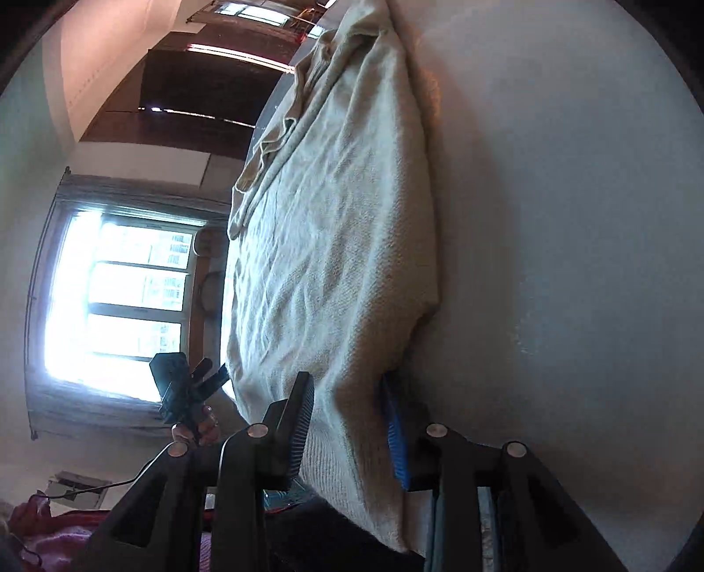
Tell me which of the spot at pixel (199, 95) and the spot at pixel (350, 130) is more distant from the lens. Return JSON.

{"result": "spot at pixel (199, 95)"}

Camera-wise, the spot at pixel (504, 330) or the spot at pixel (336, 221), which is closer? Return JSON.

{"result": "spot at pixel (504, 330)"}

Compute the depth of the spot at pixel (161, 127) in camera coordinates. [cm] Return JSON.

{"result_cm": 222.9}

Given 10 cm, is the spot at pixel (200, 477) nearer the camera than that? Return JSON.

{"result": true}

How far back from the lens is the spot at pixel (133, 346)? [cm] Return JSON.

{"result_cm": 204.3}

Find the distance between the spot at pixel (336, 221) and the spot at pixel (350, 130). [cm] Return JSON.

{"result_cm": 7.4}

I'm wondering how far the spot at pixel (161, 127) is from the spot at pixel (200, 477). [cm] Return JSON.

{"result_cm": 388.4}

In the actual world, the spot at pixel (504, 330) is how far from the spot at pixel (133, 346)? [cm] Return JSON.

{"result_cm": 291.6}

